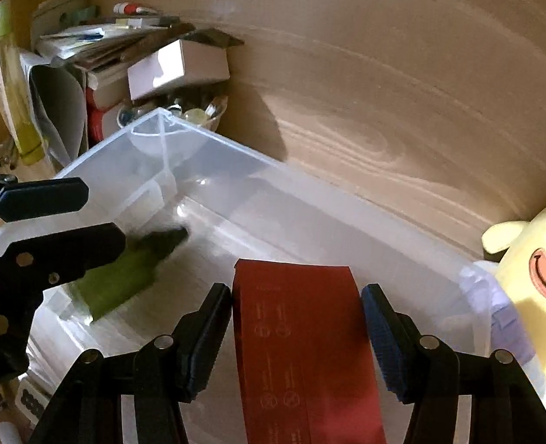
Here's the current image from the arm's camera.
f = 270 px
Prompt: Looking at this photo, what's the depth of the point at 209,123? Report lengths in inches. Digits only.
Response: 8.6

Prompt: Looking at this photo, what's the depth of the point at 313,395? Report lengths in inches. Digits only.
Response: 3.1

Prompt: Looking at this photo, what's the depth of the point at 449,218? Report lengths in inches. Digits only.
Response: 8.8

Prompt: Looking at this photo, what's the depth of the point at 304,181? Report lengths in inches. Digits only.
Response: 5.9

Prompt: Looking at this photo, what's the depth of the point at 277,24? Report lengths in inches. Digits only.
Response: 7.4

